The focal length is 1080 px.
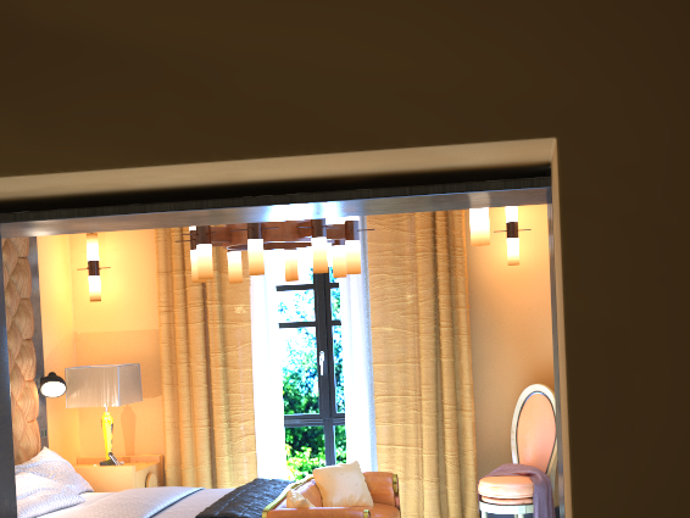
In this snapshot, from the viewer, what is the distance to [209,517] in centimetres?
609

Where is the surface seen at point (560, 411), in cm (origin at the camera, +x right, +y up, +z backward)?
(80, -57, -398)

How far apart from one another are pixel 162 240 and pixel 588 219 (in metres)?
5.48

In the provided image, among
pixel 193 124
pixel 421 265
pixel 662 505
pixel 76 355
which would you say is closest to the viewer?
pixel 662 505

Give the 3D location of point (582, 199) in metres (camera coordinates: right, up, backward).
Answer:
(0.75, 0.19, -3.44)

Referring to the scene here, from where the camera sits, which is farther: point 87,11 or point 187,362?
point 187,362

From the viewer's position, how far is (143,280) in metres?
8.67

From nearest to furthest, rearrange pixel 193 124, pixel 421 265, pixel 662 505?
pixel 662 505, pixel 193 124, pixel 421 265

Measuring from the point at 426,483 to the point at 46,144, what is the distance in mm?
5008

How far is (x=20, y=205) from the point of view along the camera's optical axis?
452 centimetres

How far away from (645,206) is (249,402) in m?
5.36

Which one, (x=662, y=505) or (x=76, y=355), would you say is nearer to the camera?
(x=662, y=505)

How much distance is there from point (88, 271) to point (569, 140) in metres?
5.76

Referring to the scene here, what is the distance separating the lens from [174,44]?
3.68 metres

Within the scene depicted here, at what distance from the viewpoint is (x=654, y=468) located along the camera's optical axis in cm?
336

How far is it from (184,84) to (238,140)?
26 centimetres

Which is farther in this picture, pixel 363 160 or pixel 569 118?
pixel 363 160

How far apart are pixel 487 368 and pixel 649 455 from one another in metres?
4.84

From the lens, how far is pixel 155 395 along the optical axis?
8.60 meters

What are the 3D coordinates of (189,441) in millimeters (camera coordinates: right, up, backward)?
(-1209, -1419, -8317)

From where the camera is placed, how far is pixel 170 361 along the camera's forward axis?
8.42 m

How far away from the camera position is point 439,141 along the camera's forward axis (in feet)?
11.6

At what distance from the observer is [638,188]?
3.41 meters
